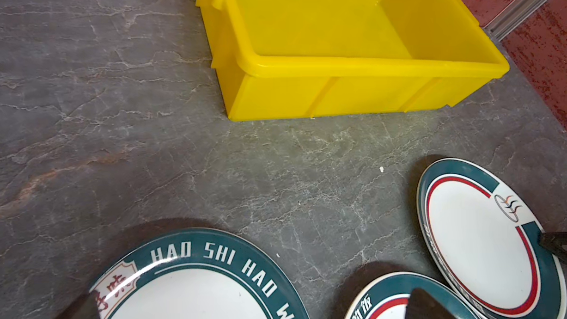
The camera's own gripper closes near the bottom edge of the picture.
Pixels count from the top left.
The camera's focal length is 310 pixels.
Q1. How far are the pincers' tips from the lettered teal-rimmed plate at pixel <482, 229> in inches? Digits only.
A1. 15.2

Q2. Figure out whether the yellow plastic bin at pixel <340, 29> lies left or right of the hand.
A2. right

Q3. Would the gripper still be short of the yellow plastic bin after advancing 10 inches in the direction it points? (yes/no)
A3. yes

